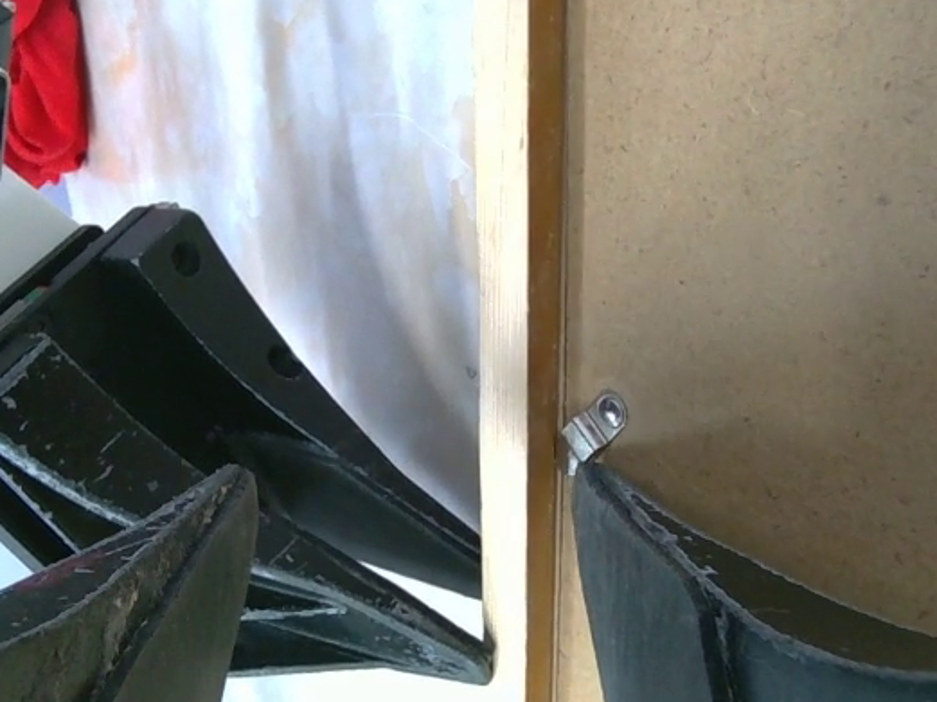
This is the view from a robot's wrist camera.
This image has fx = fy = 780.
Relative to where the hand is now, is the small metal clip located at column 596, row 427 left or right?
Going by the photo, right.
